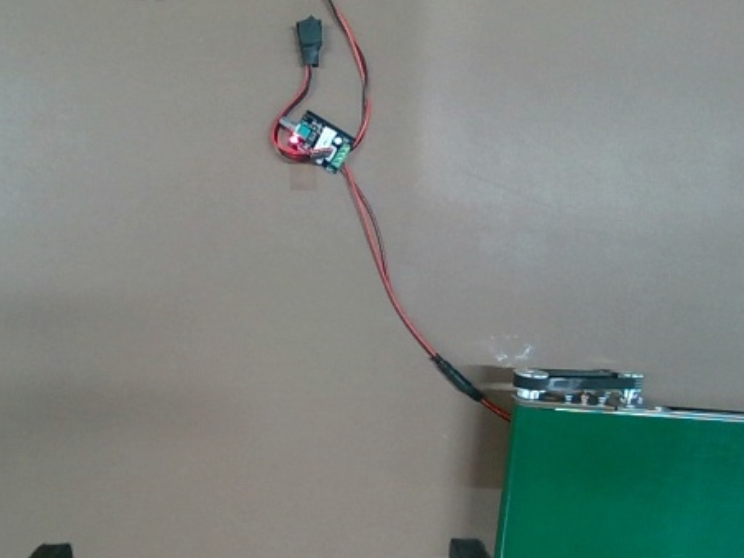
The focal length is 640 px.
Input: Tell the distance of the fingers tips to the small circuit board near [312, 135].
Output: Estimated at 43.6 centimetres.
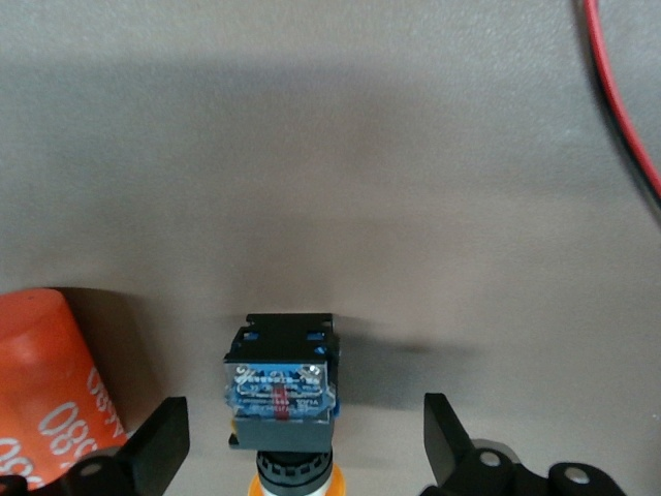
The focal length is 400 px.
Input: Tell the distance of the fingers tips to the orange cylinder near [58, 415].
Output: Estimated at 8.8 centimetres.
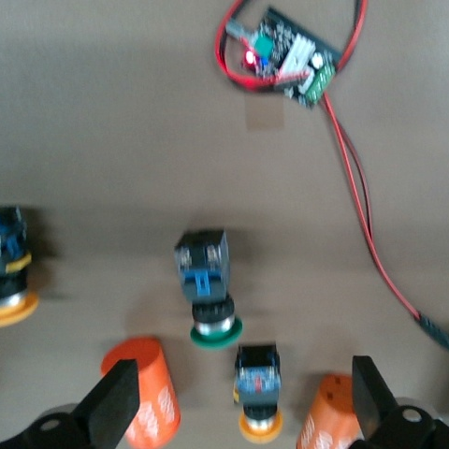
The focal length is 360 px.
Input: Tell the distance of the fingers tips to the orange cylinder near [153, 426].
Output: Estimated at 17.5 centimetres.
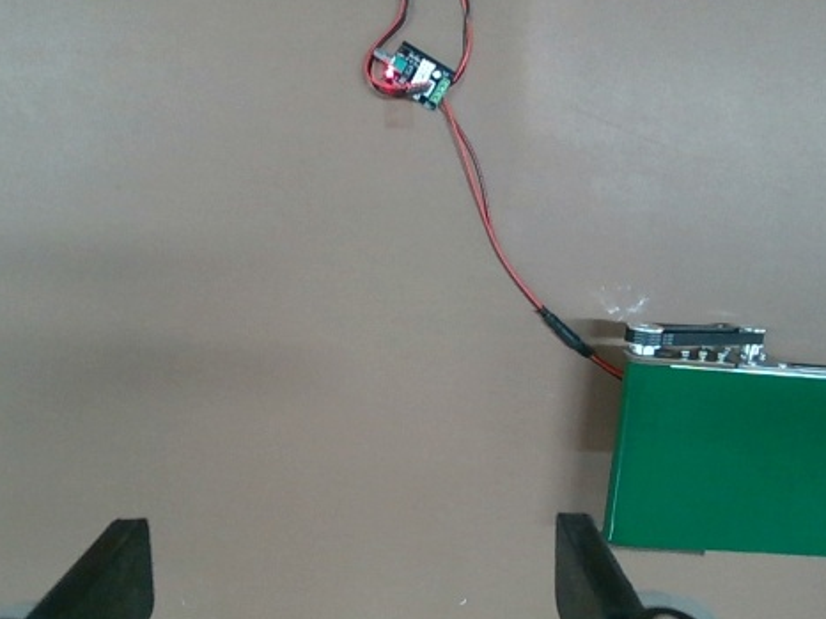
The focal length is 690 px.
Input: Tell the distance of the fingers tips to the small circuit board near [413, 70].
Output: Estimated at 43.7 centimetres.
